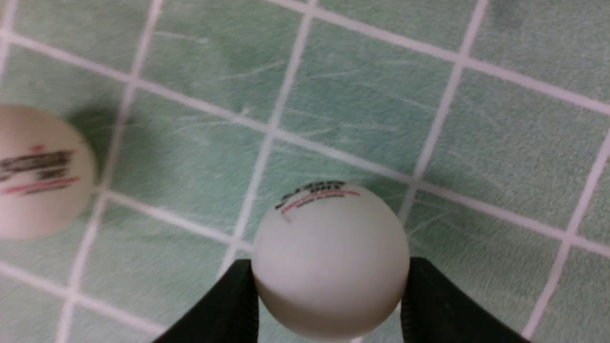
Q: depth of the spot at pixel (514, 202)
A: 129 millimetres
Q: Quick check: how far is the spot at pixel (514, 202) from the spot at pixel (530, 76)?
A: 37 millimetres
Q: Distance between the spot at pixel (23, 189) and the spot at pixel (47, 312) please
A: 58 millimetres
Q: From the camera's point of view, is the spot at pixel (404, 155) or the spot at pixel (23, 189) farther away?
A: The spot at pixel (404, 155)
